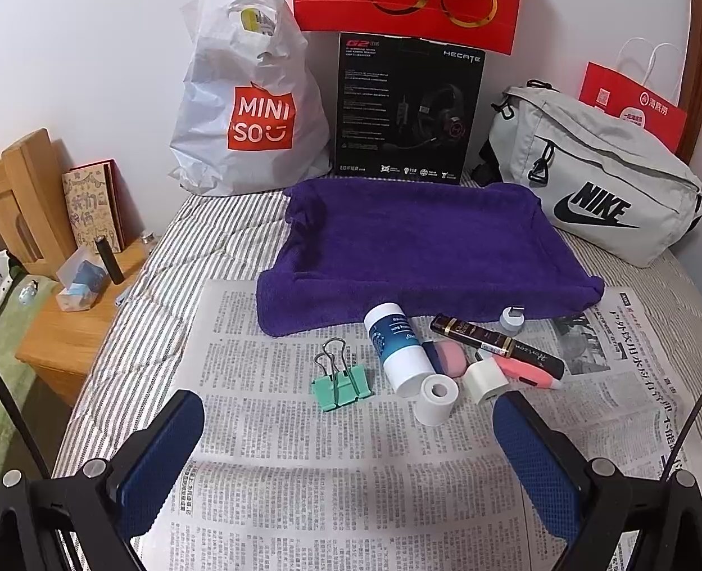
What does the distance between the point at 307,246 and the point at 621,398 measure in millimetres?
366

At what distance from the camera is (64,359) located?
44.7cm

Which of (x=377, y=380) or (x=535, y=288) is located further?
(x=535, y=288)

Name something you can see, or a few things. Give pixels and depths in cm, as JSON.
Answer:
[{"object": "white shopping bag", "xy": [248, 100], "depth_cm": 38.5}, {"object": "purple towel-covered tray", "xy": [410, 247], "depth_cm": 40.2}, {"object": "white tape roll", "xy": [436, 399], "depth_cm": 23.3}, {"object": "white charger cube", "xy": [484, 379], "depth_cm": 25.4}, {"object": "striped bed cover", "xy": [146, 297], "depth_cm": 33.5}, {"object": "newspaper", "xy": [331, 511], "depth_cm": 19.1}]

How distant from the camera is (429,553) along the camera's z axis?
0.554ft

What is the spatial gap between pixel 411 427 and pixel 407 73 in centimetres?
44.5

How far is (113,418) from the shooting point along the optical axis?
0.754 feet

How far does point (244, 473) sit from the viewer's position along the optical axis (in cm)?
20.8

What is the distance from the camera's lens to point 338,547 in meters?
0.17

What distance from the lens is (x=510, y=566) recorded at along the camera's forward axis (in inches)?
6.15

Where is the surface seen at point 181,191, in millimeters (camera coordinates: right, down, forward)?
(-357, -201, 651)

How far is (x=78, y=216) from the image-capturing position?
0.61m

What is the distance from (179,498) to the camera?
187 mm

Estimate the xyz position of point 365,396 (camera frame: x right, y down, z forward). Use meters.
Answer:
(0.011, 0.088, 0.264)

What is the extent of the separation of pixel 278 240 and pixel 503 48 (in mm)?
422

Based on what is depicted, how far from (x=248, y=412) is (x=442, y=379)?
15.1 cm

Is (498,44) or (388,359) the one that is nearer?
(388,359)

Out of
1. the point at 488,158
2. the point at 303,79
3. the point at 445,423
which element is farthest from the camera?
the point at 488,158
